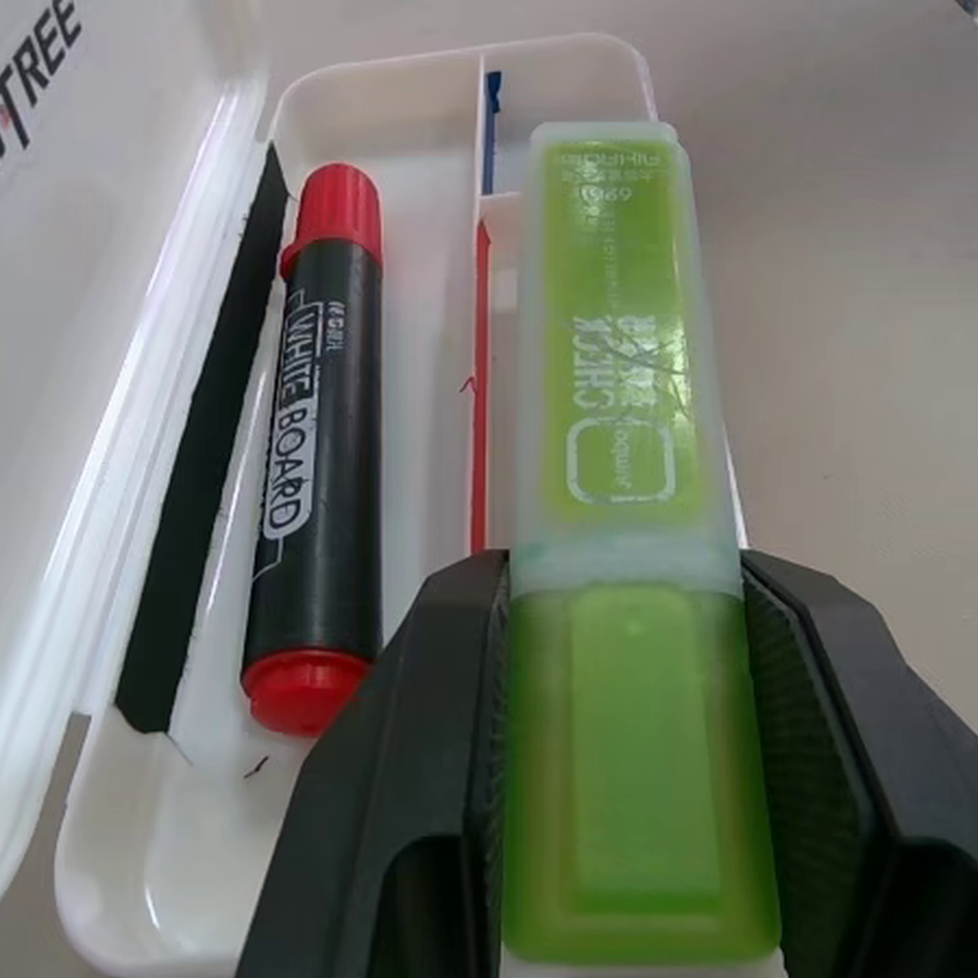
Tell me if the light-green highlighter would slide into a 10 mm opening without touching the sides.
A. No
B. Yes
A. No

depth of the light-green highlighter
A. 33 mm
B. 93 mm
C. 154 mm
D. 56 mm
B. 93 mm

